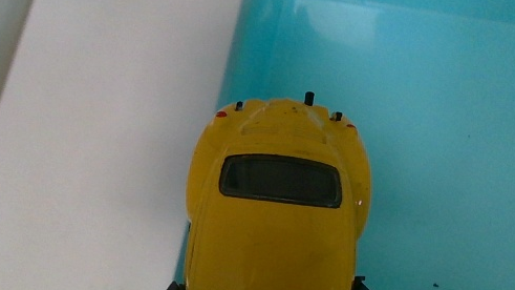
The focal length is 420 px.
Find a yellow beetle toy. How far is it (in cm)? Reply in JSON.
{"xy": [271, 254], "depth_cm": 8.4}
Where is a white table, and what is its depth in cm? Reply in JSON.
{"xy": [72, 203], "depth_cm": 26.7}
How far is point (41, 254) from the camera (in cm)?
26.0
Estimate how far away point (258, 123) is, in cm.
9.8
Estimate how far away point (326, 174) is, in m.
0.088
